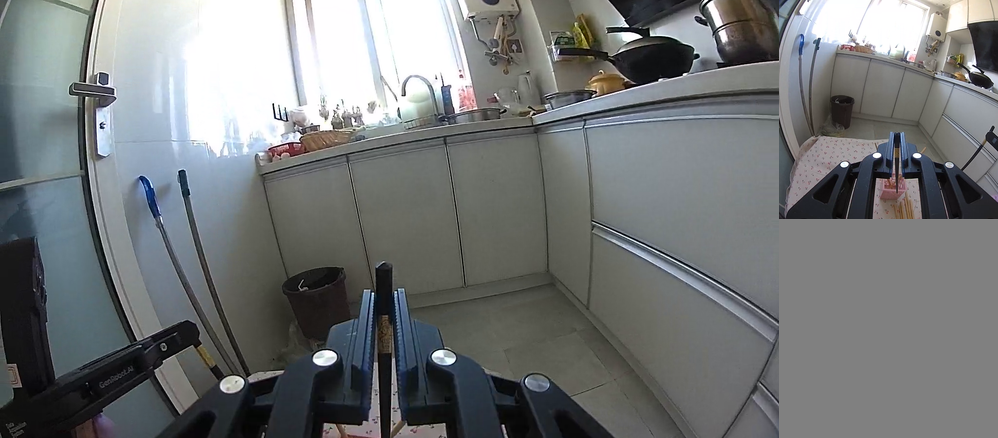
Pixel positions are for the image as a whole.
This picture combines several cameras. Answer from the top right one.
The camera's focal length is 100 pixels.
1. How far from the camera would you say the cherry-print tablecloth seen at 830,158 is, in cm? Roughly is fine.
I'd estimate 39 cm.
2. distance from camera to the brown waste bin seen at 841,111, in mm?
I'd say 909 mm.
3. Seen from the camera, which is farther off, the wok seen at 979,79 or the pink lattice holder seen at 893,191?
The wok.
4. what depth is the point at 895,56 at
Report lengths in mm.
It's roughly 1435 mm from the lens.
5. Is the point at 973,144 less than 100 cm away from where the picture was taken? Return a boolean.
true
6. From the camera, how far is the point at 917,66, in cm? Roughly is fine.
Approximately 128 cm.
